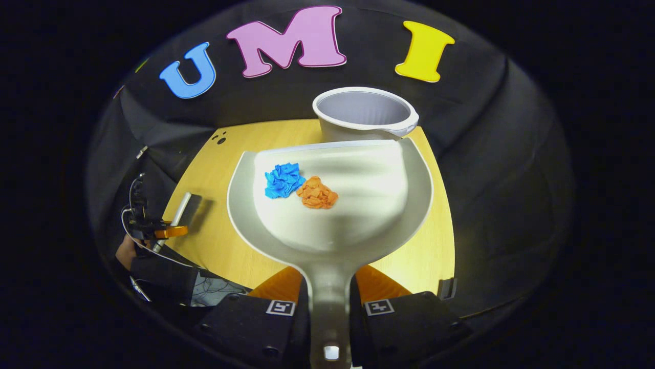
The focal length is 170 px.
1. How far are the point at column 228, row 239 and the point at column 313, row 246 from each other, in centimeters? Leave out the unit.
37.1
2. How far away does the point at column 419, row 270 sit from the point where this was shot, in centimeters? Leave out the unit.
29.7
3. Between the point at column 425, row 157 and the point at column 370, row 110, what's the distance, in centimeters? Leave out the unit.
27.3
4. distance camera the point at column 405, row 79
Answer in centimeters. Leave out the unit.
36.2
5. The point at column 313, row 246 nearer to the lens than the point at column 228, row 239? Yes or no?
yes
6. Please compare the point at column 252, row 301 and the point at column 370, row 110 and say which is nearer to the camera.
point at column 252, row 301
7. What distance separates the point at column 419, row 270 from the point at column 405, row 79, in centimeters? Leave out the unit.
61.5
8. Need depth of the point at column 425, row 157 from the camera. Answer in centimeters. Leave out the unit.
49.3
